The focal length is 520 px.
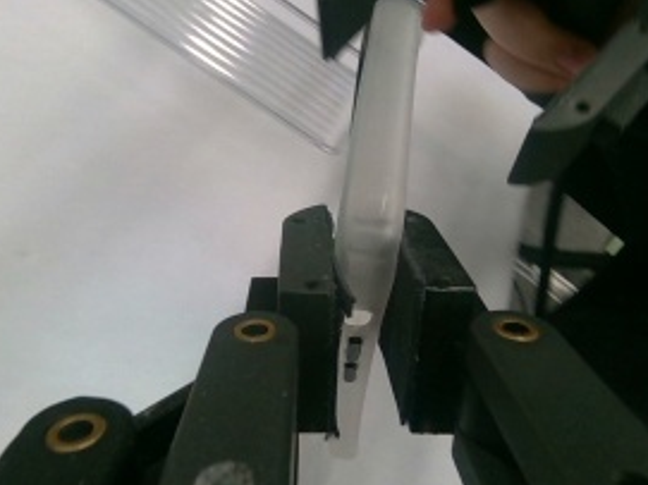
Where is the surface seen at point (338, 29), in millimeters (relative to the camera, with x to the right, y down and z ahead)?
(4, -63, 153)

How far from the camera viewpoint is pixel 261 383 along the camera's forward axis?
6.3 cm

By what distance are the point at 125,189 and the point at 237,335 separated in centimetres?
21.1

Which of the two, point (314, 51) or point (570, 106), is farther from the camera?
point (314, 51)

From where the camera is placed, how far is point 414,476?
0.260 meters

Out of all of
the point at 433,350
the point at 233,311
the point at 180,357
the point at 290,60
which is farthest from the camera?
the point at 290,60

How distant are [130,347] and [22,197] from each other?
87 millimetres

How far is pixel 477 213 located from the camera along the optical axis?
386 mm

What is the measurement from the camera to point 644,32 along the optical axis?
13.1 centimetres

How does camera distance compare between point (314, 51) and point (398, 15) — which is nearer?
point (398, 15)

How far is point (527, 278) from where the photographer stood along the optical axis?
37.9 cm

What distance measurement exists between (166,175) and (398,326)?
0.708 feet

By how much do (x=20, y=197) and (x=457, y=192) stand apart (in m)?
0.286

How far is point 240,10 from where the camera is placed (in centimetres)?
37.0

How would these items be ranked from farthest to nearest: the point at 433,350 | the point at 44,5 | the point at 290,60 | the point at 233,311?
the point at 290,60 → the point at 44,5 → the point at 233,311 → the point at 433,350

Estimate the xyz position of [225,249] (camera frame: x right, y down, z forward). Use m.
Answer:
(-0.052, 0.004, 0.271)

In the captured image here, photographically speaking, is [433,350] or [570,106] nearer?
[433,350]

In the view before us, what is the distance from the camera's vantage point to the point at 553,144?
0.370ft

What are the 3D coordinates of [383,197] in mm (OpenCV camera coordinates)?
(10, -7, 86)

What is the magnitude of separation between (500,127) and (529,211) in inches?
3.40

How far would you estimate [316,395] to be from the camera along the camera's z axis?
83mm

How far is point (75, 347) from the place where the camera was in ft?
0.699

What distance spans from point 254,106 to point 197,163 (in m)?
0.066
